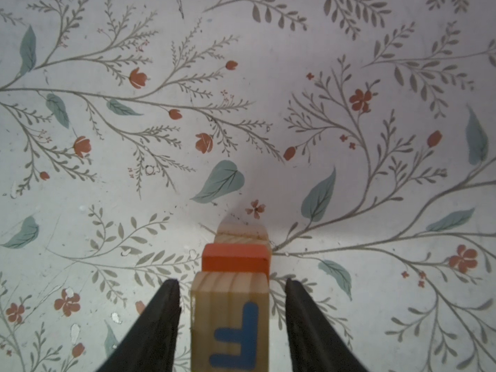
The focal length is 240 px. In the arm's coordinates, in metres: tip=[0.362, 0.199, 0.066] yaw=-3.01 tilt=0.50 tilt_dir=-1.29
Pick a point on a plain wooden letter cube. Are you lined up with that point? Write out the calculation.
Plain wooden letter cube: pixel (229, 323)
Spot straight below the gripper: (229, 294)
Error right in the image ≈ 0.000 m
Error up in the image ≈ -0.005 m
Image right, in the arm's axes = (cos(yaw), sin(yaw)) = (cos(-3.01), sin(-3.01)) = (-0.991, -0.131)
Image up, in the arm's axes = (-sin(yaw), cos(yaw)) = (0.131, -0.991)
Move = error right × image right + error up × image up = 0.000 × (-0.991, -0.131) + (-0.005) × (0.131, -0.991) = (-0.001, 0.005) m
New position = tip + move = (0.362, 0.199) + (-0.001, 0.005) = (0.361, 0.204) m
Distance to move = √((-0.001)² + 0.005²) = 0.005 m
Lined up (within 0.02 m)? 0.005 < 0.02, so yes
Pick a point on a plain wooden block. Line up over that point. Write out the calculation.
Plain wooden block: pixel (242, 234)
Spot straight below the gripper: (229, 294)
Error right in the image ≈ 0.004 m
Error up in the image ≈ 0.012 m
Image right, in the arm's axes = (cos(yaw), sin(yaw)) = (cos(-3.01), sin(-3.01)) = (-0.991, -0.131)
Image up, in the arm's axes = (-sin(yaw), cos(yaw)) = (0.131, -0.991)
Move = error right × image right + error up × image up = 0.004 × (-0.991, -0.131) + 0.012 × (0.131, -0.991) = (-0.002, -0.012) m
New position = tip + move = (0.362, 0.199) + (-0.002, -0.012) = (0.360, 0.187) m
Distance to move = √((-0.002)² + (-0.012)²) = 0.012 m
Lined up to begin with (within 0.02 m)? 0.012 < 0.02, so yes
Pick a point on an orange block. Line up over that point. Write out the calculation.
Orange block: pixel (236, 259)
Spot straight below the gripper: (229, 294)
Error right in the image ≈ 0.002 m
Error up in the image ≈ 0.011 m
Image right, in the arm's axes = (cos(yaw), sin(yaw)) = (cos(-3.01), sin(-3.01)) = (-0.991, -0.131)
Image up, in the arm's axes = (-sin(yaw), cos(yaw)) = (0.131, -0.991)
Move = error right × image right + error up × image up = 0.002 × (-0.991, -0.131) + 0.011 × (0.131, -0.991) = (-0.001, -0.011) m
New position = tip + move = (0.362, 0.199) + (-0.001, -0.011) = (0.361, 0.188) m
Distance to move = √((-0.001)² + (-0.011)²) = 0.011 m
Lined up to begin with (within 0.02 m)? 0.011 < 0.02, so yes
